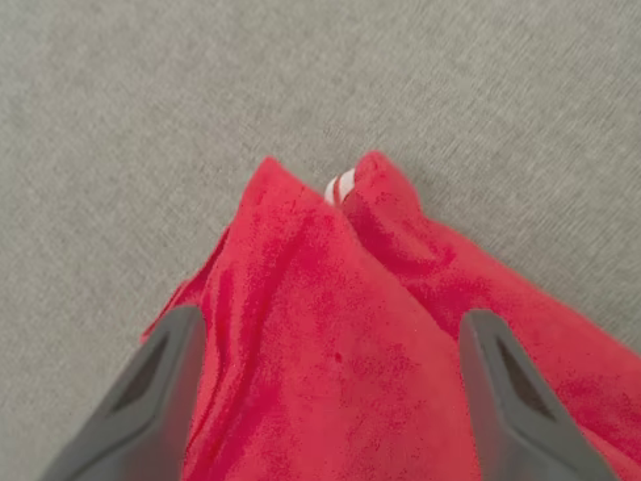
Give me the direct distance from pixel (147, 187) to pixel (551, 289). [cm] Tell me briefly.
My estimate is 14.8 cm.
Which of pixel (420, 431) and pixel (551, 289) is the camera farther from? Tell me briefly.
Pixel (551, 289) sits farther back.
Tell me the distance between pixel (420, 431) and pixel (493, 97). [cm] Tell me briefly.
That's roughly 10.6 cm.
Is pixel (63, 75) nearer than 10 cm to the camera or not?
No.
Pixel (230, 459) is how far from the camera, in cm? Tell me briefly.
It's roughly 16.3 cm from the lens.
